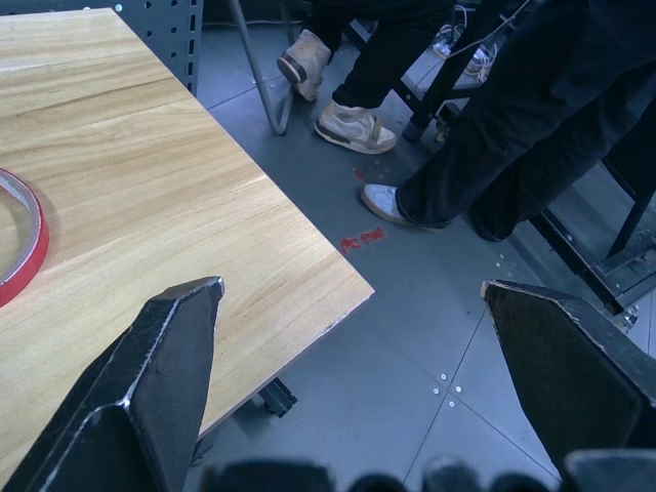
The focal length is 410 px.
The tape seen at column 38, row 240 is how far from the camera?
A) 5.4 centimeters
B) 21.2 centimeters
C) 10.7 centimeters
B
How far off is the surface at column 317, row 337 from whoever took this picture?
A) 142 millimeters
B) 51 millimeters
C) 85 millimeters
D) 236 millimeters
D
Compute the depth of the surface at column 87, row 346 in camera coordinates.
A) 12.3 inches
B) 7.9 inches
B
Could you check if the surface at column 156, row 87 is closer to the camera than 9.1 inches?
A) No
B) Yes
A
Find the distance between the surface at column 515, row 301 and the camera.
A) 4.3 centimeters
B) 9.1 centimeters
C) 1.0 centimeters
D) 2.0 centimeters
B
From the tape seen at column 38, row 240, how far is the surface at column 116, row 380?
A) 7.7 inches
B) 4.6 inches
A
